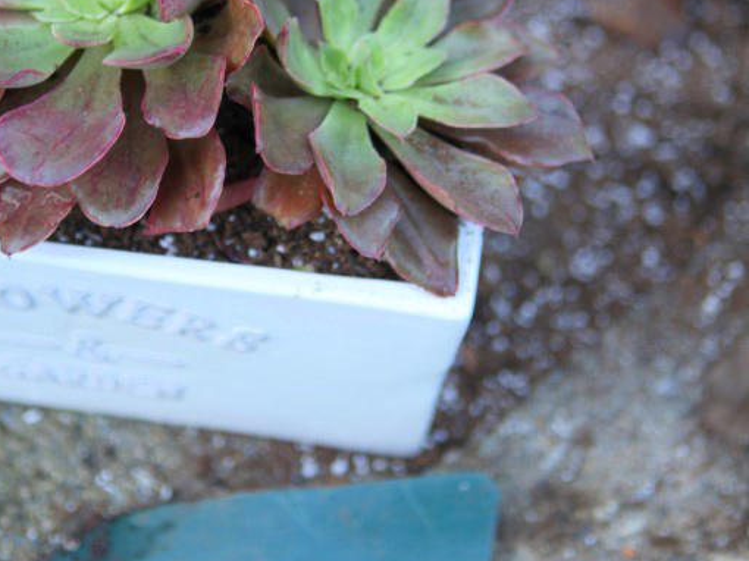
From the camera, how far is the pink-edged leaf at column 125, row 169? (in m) 0.538 m
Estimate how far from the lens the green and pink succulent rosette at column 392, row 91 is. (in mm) 559 mm
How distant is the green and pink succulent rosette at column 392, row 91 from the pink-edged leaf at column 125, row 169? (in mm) 81 mm
